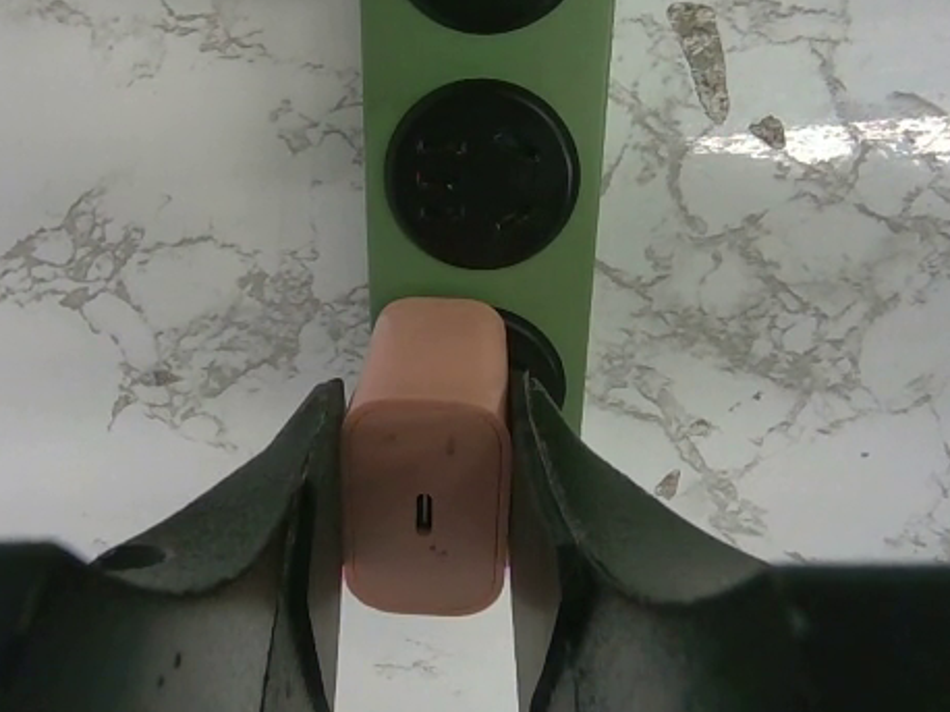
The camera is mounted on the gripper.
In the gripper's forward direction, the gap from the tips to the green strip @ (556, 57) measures 45 mm.
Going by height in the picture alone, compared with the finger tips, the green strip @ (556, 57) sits higher.
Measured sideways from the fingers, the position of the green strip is 22 mm to the right.
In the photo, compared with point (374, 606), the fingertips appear higher.
